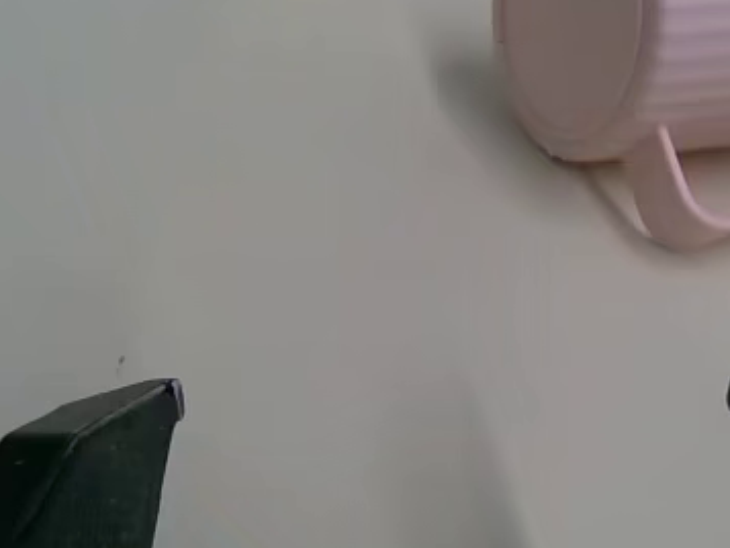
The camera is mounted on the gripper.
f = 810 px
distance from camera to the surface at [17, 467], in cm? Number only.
7.0
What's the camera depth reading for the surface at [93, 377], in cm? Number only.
16.4
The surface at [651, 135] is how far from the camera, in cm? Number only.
19.5
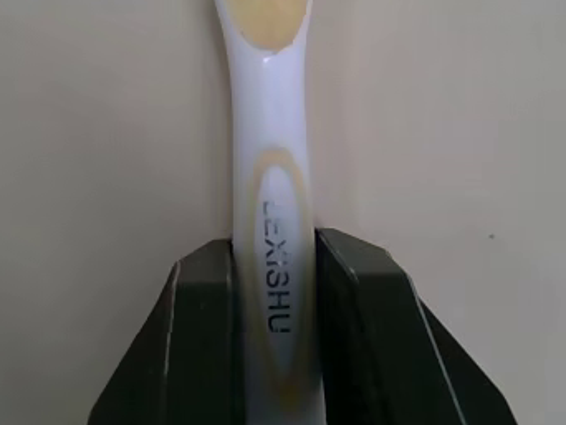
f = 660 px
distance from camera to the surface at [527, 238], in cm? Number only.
11.1
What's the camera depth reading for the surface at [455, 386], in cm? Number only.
6.5
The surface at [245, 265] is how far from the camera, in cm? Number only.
9.0
